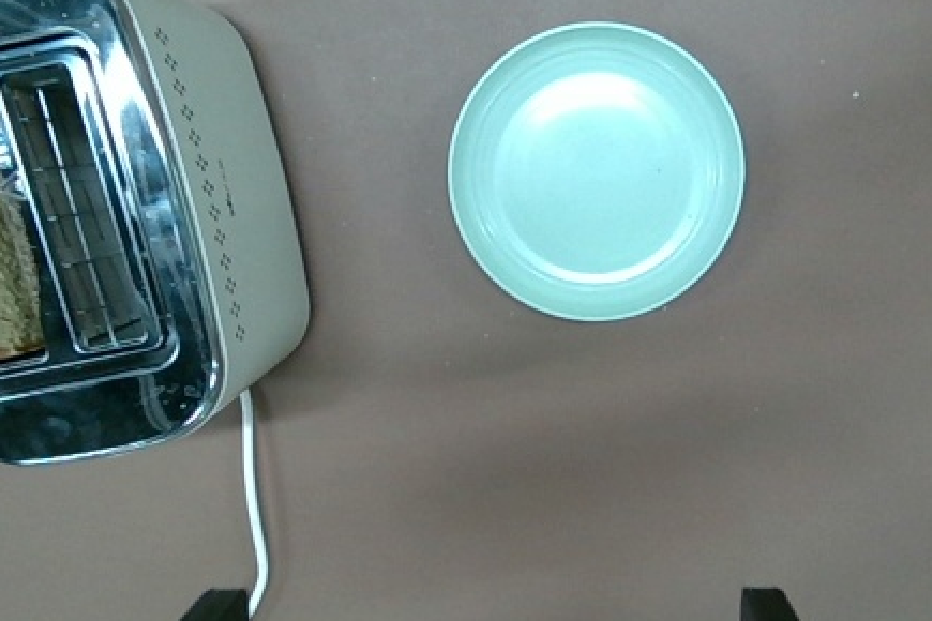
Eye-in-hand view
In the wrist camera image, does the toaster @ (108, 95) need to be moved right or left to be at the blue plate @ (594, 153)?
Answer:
right
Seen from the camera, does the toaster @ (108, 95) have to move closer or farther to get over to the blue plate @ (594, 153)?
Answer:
farther
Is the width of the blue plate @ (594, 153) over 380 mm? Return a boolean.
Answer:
false
